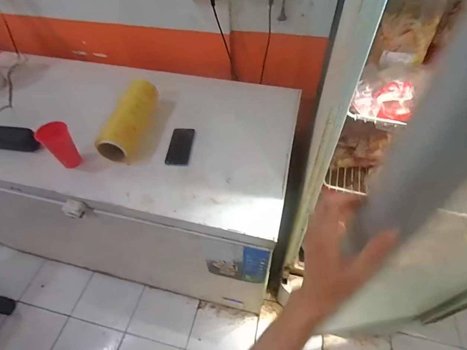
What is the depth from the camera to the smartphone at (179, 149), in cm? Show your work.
Edge pixels: (184, 128), (175, 165)
True span across the line of sight ≈ 12.6 cm
Span in pixels = √((184 − 175)² + (165 − 128)²) = 38 px
Focal length ≈ 290 px
Distance from the camera = focal length × true span ÷ span in pixels = 290 × 12.6 ÷ 38 = 96.2 cm
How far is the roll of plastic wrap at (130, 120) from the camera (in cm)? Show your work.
Edge pixels: (148, 81), (108, 159)
True span across the line of sight ≈ 28.1 cm
Span in pixels = √((148 − 108)² + (159 − 81)²) = 88 px
Distance from the camera = focal length × true span ÷ span in pixels = 290 × 28.1 ÷ 88 = 92.6 cm
